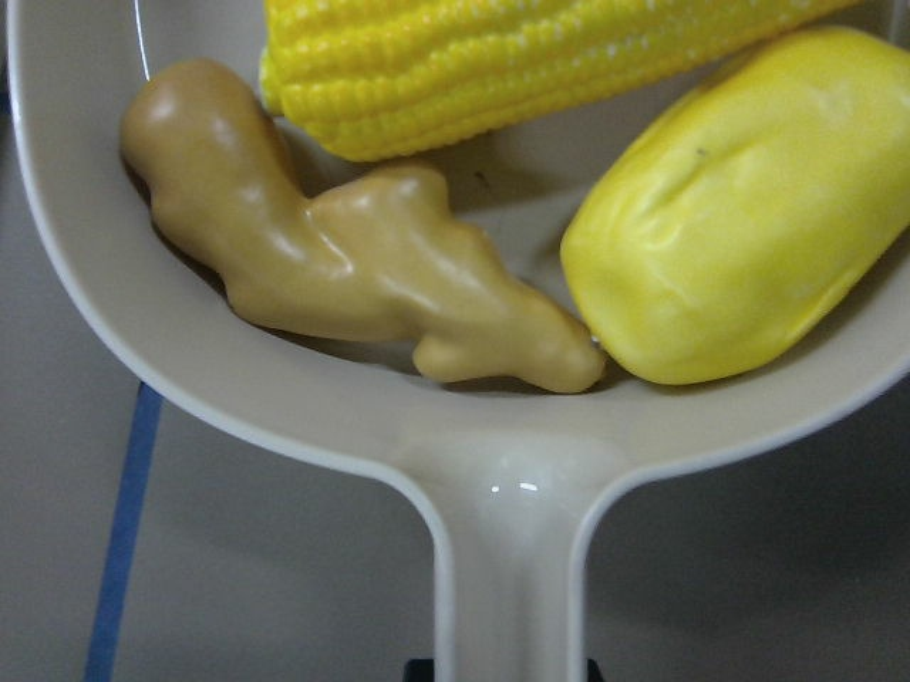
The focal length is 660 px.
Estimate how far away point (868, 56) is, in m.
0.132
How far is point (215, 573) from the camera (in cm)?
23.1
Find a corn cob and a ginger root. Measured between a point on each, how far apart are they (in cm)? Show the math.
Corn cob: at (384, 78), depth ≈ 14.2 cm
Ginger root: at (367, 262), depth ≈ 15.8 cm
Gap across the image ≈ 3.8 cm
Depth gap = 15.8 − 14.2 = 1.6 cm
Distance = √(gap across the image² + depth gap²) = √(3.8² + 1.6²) = 4.1 cm
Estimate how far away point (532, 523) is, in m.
0.136
